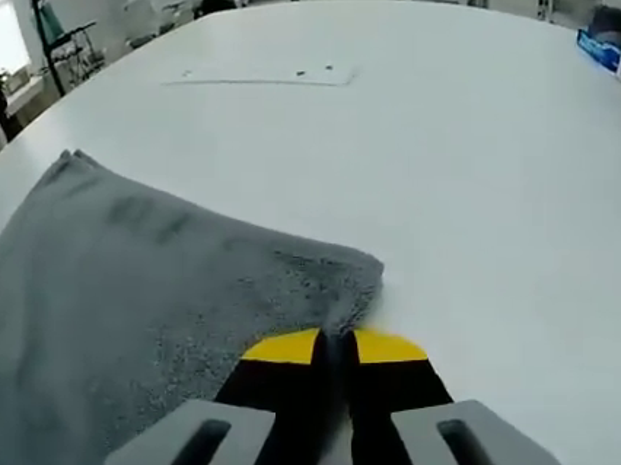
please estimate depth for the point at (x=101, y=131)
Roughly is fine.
0.32 m

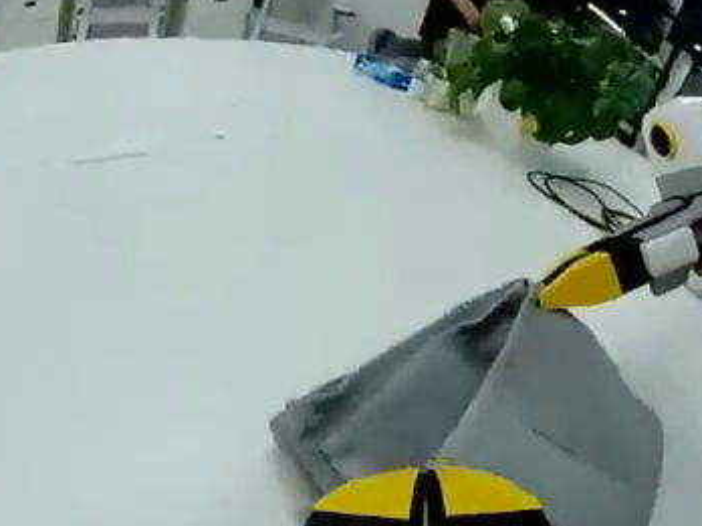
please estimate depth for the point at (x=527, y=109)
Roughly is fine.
0.63 m

